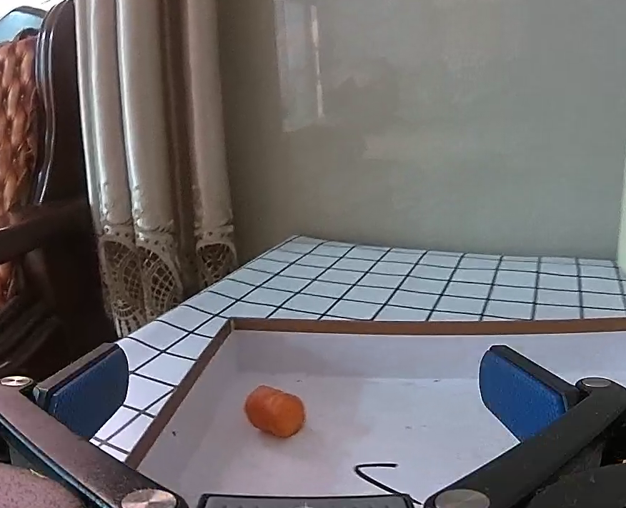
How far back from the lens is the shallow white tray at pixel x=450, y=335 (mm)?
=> 358 millimeters
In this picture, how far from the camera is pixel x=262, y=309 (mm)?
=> 513 millimeters
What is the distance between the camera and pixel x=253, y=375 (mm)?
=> 380 millimeters
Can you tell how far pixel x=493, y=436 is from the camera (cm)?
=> 29.9 centimeters
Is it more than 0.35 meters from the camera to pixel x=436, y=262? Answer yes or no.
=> yes
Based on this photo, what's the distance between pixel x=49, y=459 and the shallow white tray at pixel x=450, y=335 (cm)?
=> 31.9 centimeters
